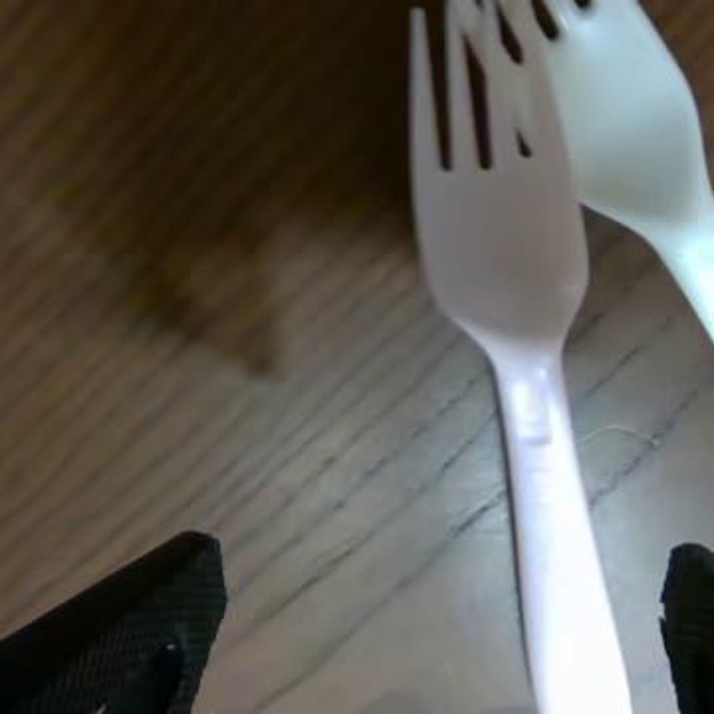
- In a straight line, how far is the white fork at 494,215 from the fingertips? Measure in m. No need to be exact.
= 0.06
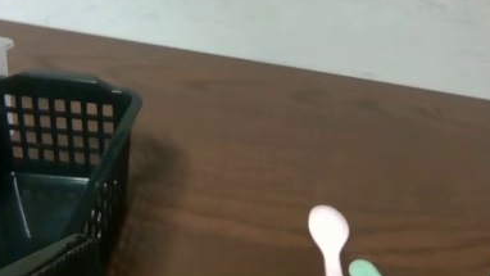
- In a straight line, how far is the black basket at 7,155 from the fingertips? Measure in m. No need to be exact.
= 0.33
